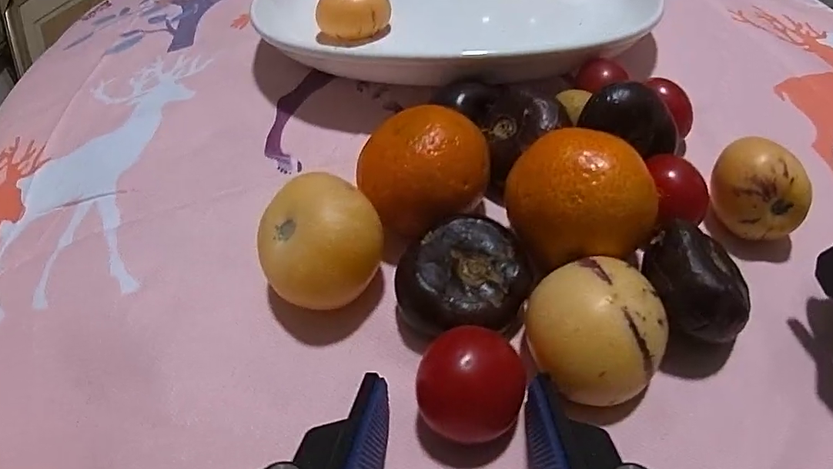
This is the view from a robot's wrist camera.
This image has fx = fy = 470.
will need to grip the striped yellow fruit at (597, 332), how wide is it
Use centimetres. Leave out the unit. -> 3.6
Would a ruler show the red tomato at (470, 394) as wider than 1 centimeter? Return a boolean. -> true
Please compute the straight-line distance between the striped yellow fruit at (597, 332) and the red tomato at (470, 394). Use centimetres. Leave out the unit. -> 3.4
